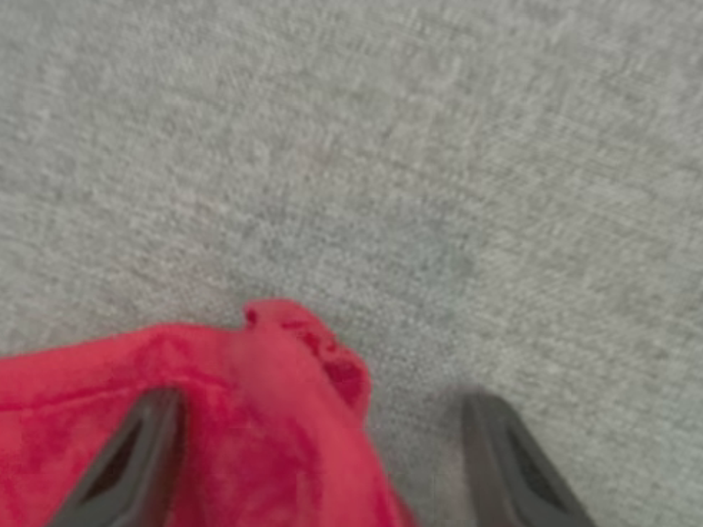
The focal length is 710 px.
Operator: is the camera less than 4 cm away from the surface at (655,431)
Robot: no
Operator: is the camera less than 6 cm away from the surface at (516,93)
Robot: no
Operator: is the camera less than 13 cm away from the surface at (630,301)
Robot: yes
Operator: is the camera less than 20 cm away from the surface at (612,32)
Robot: yes
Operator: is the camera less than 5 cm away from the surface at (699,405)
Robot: no
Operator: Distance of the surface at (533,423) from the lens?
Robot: ~9.2 cm
